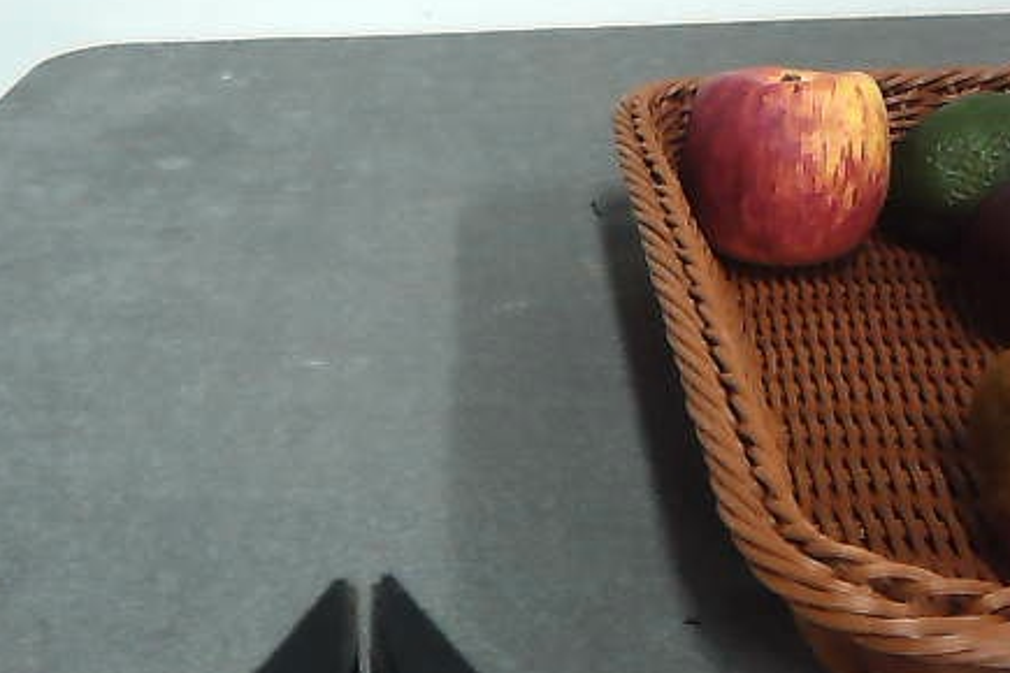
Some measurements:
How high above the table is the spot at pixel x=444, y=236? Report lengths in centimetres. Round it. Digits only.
0
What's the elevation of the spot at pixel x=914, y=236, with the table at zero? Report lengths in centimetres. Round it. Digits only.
2
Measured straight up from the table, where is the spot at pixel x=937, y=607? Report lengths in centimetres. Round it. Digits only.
6
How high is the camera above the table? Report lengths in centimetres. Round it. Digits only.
20
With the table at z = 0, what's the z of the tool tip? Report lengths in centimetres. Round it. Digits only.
11
